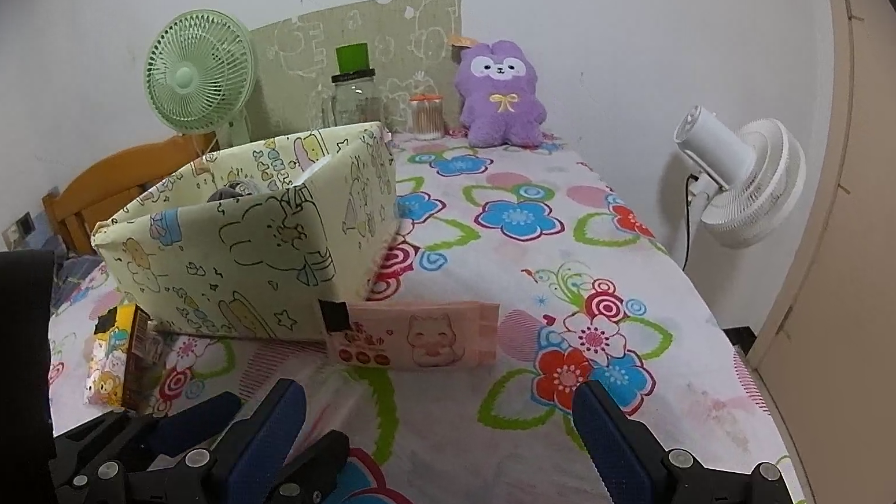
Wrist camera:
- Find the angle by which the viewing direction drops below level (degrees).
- ~31 deg
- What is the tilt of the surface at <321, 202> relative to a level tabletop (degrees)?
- ~86 deg
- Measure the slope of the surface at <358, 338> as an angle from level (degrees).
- ~84 deg
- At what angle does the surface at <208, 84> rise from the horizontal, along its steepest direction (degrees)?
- ~80 deg
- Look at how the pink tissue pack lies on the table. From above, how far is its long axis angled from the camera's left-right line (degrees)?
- ~3 deg
